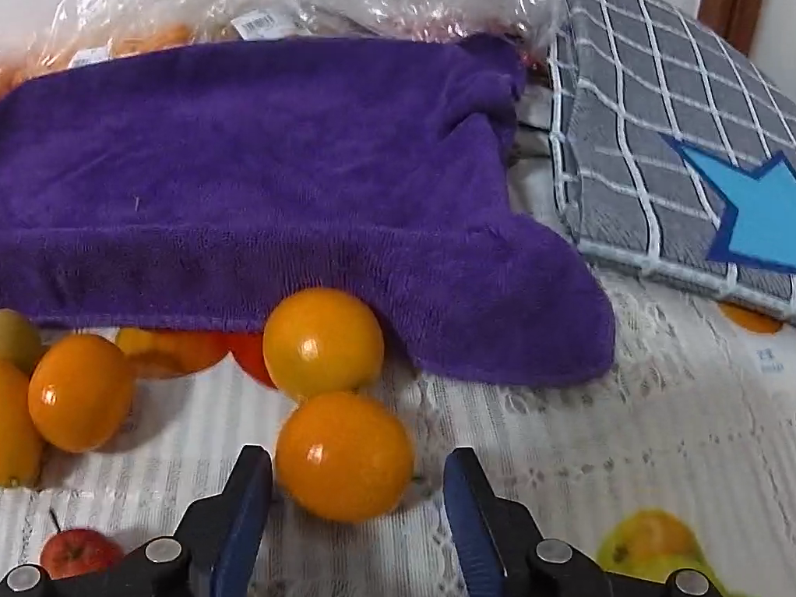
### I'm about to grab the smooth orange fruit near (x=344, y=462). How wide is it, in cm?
About 3.2 cm across.

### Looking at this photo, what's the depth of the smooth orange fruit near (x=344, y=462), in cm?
About 10.5 cm from the camera.

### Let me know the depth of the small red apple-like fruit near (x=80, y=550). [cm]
Estimated at 9.4 cm.

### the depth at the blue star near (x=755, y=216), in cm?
The camera is 17.8 cm from the blue star near (x=755, y=216).

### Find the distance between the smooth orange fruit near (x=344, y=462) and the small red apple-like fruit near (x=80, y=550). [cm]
Best guess: 6.9 cm.

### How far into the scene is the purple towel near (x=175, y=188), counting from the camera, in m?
Looks like 0.210 m.

